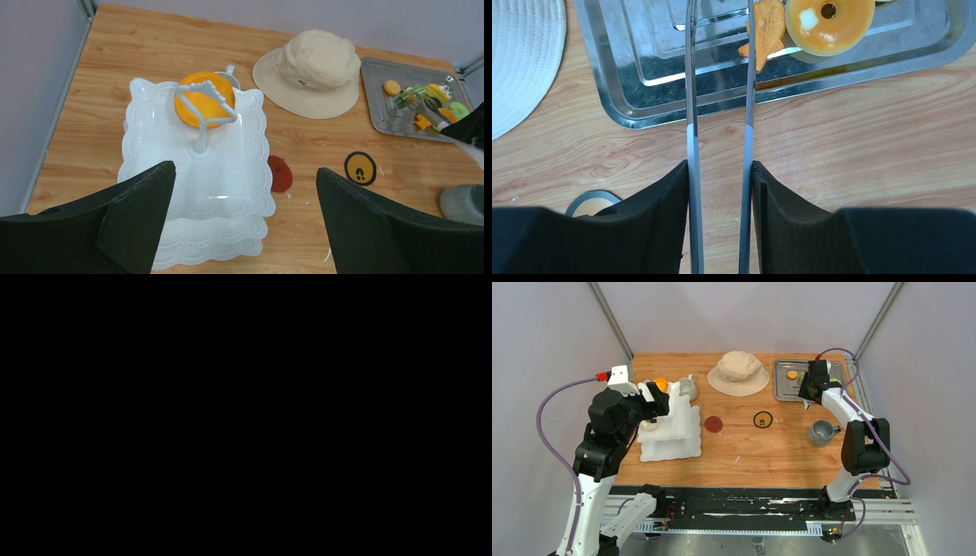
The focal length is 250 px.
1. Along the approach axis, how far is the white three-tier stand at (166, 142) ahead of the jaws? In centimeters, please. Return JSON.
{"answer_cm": 7.3}
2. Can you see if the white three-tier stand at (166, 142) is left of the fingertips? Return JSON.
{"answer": true}
